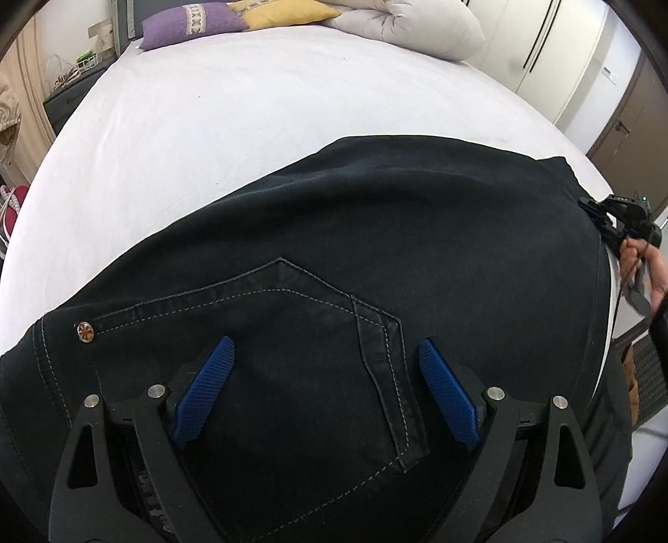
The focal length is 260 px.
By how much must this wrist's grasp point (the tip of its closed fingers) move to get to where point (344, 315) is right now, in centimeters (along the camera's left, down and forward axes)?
(-0.7, -1.4, -0.9)

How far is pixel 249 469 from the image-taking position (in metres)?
0.085

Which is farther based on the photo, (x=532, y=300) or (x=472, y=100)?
(x=472, y=100)

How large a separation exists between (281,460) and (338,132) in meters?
0.287

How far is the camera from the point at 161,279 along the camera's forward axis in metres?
0.118

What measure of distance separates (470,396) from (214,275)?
123 millimetres

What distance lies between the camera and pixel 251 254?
0.427ft

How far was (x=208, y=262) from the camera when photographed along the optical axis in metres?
0.125

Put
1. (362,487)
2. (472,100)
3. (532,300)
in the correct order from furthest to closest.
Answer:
(472,100) → (532,300) → (362,487)

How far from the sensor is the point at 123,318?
0.106m

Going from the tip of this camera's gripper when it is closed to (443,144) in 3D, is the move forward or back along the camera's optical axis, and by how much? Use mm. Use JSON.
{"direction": "forward", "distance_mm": 63}

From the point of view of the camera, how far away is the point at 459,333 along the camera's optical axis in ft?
0.391

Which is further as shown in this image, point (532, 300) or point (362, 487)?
point (532, 300)

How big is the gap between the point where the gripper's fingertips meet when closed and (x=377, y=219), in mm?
71

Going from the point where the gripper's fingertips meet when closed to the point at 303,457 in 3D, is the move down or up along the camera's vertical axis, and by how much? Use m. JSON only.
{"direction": "down", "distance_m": 0.045}

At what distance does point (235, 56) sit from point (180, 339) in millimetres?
590

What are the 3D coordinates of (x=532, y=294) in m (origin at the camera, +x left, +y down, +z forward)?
(-0.134, 0.016, 0.134)

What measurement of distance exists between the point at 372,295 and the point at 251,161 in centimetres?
16.7

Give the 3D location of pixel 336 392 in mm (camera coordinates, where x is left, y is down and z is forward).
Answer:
(-3, 52, 104)

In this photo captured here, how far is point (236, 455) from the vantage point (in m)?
0.087

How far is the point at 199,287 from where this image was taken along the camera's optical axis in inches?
4.71

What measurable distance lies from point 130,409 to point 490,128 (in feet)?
1.913

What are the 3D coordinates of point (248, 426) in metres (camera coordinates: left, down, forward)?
(0.035, 0.068, 0.095)

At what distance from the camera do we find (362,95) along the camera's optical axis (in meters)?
0.323

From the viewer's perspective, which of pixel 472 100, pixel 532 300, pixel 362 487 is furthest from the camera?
pixel 472 100
